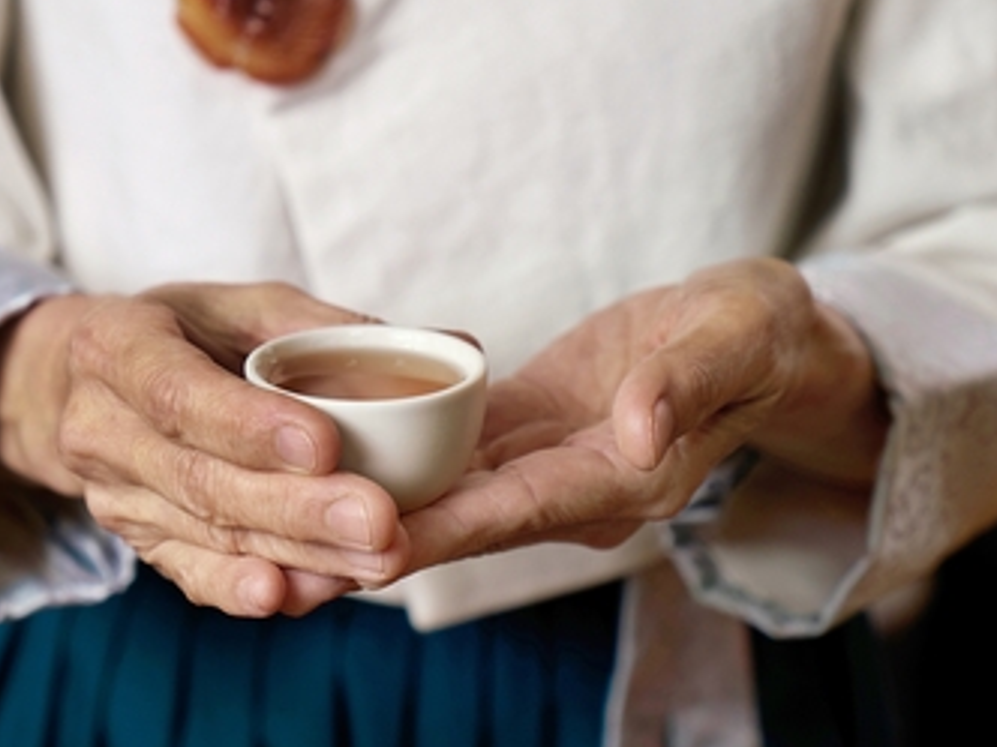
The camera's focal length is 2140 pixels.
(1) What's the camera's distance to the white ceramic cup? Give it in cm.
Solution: 60.4 cm
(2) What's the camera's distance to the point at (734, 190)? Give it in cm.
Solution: 78.0 cm
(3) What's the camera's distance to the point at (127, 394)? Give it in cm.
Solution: 61.8 cm
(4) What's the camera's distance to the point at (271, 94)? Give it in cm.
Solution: 75.6 cm
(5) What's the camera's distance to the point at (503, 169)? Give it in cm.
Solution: 76.7 cm
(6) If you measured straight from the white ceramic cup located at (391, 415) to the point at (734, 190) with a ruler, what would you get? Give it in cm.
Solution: 23.0 cm
